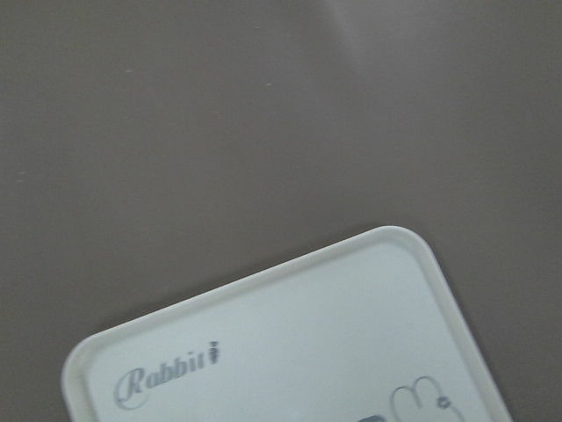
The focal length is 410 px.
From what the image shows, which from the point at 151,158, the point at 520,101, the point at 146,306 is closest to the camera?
the point at 146,306

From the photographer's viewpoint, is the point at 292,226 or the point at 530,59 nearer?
the point at 292,226

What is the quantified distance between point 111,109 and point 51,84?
0.06 meters

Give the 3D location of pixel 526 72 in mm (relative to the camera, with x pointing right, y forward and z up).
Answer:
(229, 380, 132)

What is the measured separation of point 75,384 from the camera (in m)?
0.31

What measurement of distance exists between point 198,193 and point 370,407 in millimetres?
220

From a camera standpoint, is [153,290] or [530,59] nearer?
[153,290]

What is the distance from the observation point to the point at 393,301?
335 mm

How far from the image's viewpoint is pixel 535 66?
0.38 m

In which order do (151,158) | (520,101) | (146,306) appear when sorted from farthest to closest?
1. (520,101)
2. (151,158)
3. (146,306)

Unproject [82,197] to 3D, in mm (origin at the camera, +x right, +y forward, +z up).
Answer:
(-166, 340, 13)

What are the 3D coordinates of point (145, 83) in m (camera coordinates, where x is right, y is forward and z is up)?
(-0.120, 0.361, 0.115)

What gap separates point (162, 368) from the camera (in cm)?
31.8

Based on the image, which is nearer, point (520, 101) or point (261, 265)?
point (261, 265)

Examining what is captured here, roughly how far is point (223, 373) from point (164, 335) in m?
0.06

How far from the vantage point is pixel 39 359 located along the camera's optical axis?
31.6 centimetres

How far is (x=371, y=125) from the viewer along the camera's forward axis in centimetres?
36.4

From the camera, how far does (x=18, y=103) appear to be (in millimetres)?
352

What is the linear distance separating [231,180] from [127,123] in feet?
0.34

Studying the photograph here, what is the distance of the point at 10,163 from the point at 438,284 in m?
0.37

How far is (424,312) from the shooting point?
33.4cm

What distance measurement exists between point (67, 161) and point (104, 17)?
138 mm

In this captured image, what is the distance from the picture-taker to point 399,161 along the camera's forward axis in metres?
0.36
